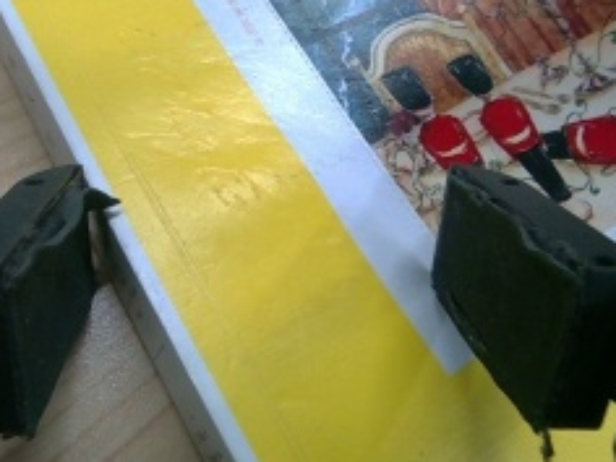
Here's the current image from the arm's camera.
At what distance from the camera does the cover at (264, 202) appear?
10.6 centimeters
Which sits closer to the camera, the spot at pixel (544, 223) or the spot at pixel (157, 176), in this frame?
the spot at pixel (544, 223)
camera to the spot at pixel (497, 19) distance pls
14.5 centimeters
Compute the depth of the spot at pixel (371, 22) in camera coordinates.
13.5 centimeters
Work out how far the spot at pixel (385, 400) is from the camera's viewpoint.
9.8 centimeters
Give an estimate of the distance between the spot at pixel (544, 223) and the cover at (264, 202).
4.7 centimeters
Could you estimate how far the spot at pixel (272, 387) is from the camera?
9.1 centimeters
